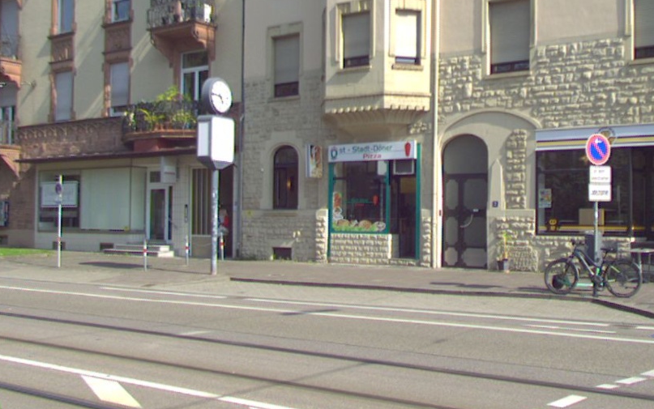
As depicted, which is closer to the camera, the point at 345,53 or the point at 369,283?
the point at 369,283

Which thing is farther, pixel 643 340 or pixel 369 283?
pixel 369 283

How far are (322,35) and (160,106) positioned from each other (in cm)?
699

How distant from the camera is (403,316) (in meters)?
14.2

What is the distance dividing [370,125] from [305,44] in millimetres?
4054

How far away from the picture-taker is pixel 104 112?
3110 cm

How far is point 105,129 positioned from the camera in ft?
102

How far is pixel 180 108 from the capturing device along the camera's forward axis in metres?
27.8

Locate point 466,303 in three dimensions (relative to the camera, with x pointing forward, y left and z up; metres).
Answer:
(16.37, -2.84, -1.94)

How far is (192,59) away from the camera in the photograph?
1200 inches

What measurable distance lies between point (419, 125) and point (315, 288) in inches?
236

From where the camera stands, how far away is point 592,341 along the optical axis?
427 inches

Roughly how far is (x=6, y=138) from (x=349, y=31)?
2140 centimetres

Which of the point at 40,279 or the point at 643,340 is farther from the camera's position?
the point at 40,279

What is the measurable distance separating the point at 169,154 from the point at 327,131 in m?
6.20

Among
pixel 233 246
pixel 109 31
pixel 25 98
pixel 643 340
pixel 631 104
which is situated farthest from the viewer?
pixel 25 98

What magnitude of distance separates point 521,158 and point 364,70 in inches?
196

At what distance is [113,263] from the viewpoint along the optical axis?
27.0m

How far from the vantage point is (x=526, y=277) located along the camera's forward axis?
65.0ft

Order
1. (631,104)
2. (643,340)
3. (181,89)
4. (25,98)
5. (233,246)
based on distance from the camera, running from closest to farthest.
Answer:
(643,340), (631,104), (233,246), (181,89), (25,98)

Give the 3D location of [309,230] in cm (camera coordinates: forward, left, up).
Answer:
(2482, 52, -77)

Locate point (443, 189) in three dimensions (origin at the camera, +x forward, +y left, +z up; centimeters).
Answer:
(2248, -326, 41)

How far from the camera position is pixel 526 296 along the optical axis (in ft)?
53.5
